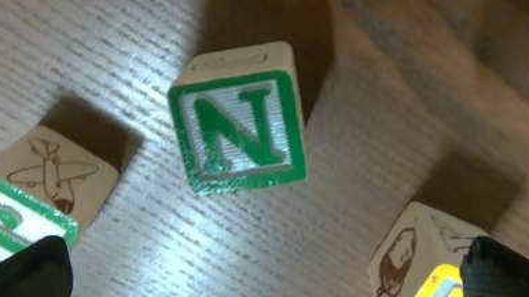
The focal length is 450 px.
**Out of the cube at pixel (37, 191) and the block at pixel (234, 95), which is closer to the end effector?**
The block.

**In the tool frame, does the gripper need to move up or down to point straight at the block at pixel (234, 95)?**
Up.

